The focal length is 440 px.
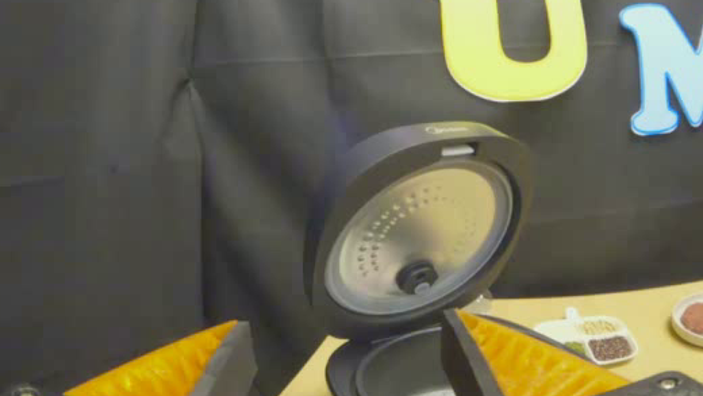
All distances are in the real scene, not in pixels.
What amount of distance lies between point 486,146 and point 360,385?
10.89 inches

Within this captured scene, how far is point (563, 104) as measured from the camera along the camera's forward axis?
800mm

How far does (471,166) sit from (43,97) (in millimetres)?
676

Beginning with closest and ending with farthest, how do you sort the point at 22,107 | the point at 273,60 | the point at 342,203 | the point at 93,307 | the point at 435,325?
the point at 342,203, the point at 435,325, the point at 22,107, the point at 93,307, the point at 273,60

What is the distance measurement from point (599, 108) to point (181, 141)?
91.2cm

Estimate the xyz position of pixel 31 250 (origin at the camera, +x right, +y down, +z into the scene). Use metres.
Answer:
(-0.521, 0.134, 0.573)

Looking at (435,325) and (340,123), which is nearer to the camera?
(435,325)

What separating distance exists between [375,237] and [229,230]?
65.3 cm

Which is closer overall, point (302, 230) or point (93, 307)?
point (93, 307)

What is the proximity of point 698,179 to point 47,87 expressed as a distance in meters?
1.34

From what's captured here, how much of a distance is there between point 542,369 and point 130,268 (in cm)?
82.5

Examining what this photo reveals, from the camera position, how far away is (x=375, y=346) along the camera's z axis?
1.474 feet

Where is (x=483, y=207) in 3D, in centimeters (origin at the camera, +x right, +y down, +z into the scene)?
(13.5, 1.5, 43.4)

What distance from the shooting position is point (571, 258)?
2.822ft

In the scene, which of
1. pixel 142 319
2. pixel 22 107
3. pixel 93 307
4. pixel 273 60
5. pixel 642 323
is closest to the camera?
pixel 22 107

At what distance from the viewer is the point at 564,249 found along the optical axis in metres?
0.86

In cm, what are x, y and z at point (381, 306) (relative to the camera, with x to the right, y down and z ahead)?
(3.3, 13.6, 46.0)

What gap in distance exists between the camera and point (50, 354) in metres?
0.58

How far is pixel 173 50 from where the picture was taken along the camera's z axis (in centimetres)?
85.7

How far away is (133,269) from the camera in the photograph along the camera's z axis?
0.78 metres

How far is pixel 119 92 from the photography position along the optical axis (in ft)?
2.40

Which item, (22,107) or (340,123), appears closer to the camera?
(22,107)

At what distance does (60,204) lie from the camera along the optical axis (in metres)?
0.63
